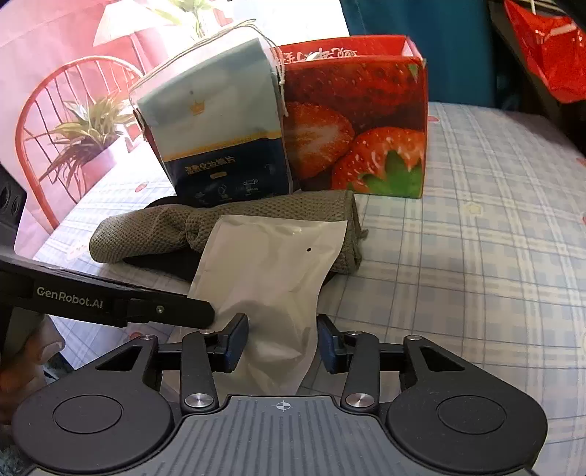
Estimate depth: the grey cloth at (154,231).
roughly 23.3 centimeters
Tell me the distance from the camera to the white pouch at (271,271).
roughly 15.9 centimeters
distance camera the surface at (313,250)
roughly 15.6 centimeters
Are the camera and the strawberry box at (359,117) more than 40 centimeters apart? Return a boolean.
false
